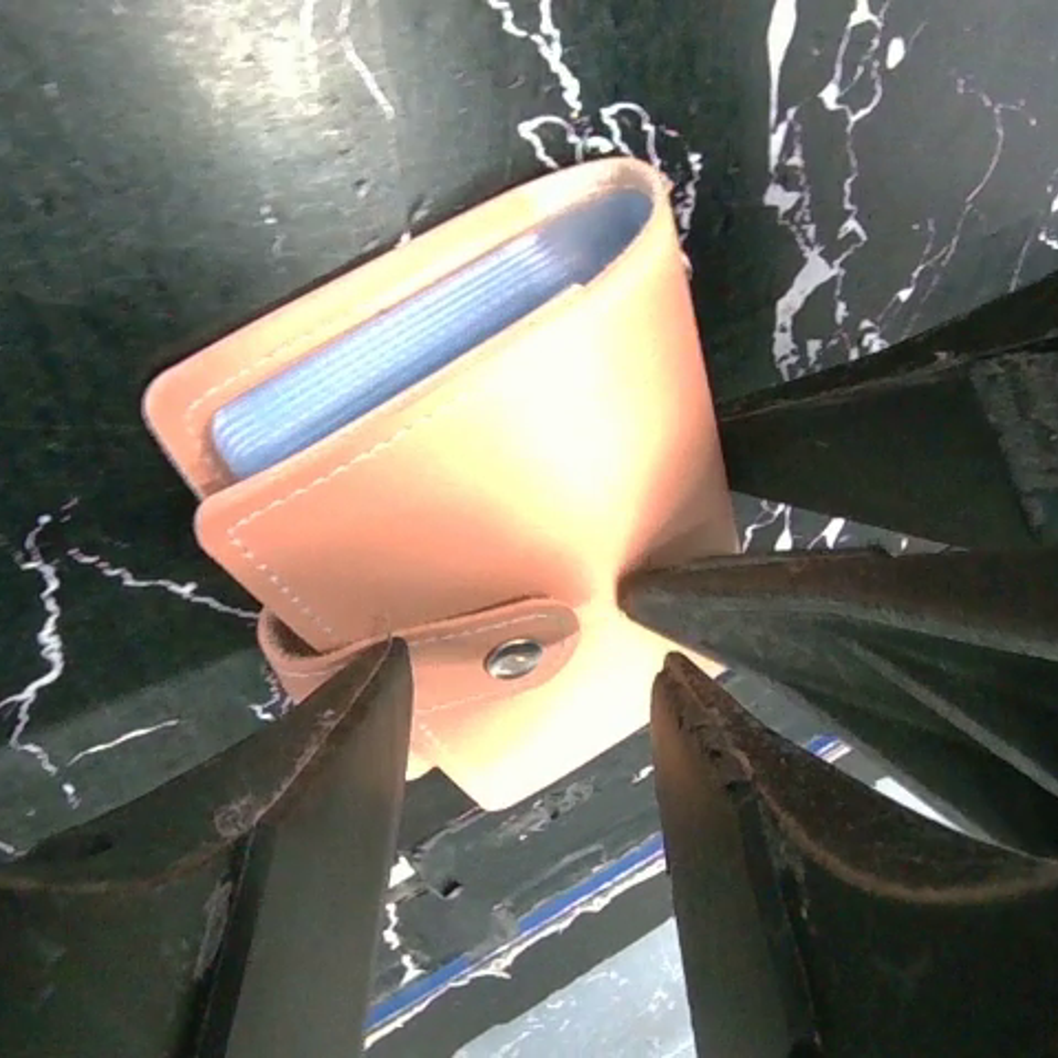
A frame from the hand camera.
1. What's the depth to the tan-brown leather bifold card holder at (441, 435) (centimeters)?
12.4 centimeters.
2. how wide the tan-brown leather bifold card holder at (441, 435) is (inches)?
3.0 inches.
